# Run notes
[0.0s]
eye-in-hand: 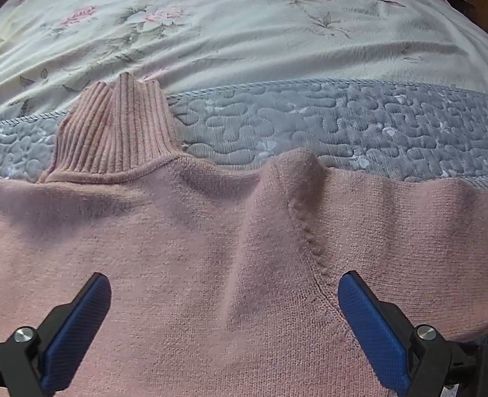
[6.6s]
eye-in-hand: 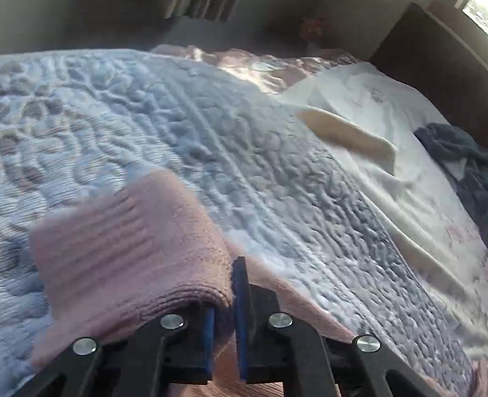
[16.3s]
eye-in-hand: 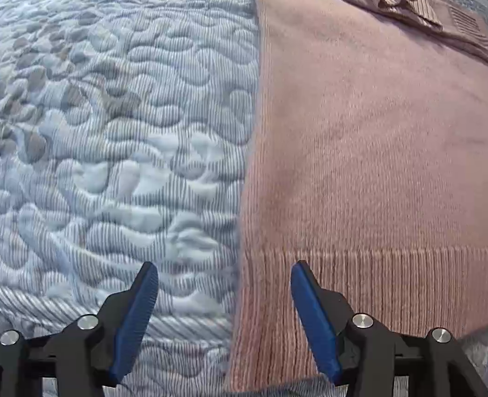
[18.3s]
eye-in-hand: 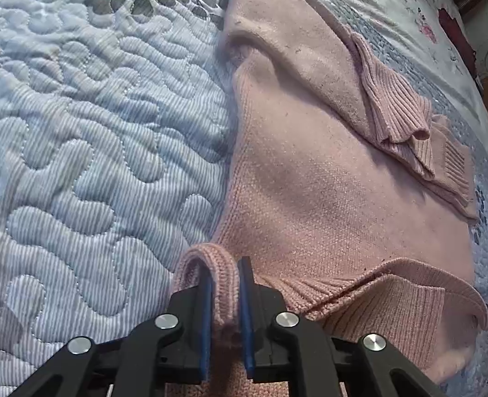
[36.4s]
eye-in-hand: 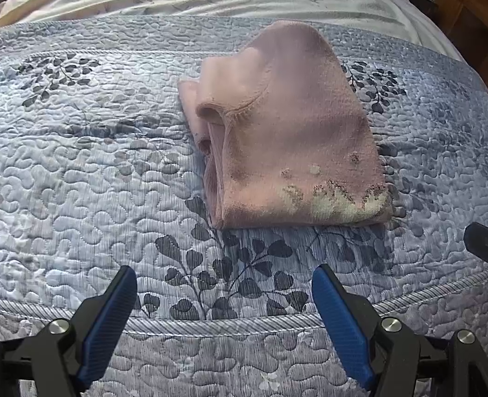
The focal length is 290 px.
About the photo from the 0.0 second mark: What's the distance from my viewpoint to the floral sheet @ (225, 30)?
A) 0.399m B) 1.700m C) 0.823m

A) 0.399m

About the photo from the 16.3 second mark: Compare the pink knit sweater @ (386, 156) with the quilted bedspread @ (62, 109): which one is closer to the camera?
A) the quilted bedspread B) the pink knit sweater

A) the quilted bedspread

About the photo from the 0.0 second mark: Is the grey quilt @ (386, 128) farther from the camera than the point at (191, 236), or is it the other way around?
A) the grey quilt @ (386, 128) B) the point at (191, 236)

A) the grey quilt @ (386, 128)

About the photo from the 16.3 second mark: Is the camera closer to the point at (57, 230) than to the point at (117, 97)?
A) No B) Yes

B) Yes

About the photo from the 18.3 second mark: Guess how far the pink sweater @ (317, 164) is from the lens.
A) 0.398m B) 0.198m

B) 0.198m

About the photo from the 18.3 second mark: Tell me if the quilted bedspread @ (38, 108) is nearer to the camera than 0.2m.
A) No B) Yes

B) Yes

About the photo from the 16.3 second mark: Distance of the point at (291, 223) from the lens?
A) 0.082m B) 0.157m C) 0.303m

B) 0.157m

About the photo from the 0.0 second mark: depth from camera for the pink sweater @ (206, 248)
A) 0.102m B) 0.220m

B) 0.220m

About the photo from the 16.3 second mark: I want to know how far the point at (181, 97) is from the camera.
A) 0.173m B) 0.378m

A) 0.173m

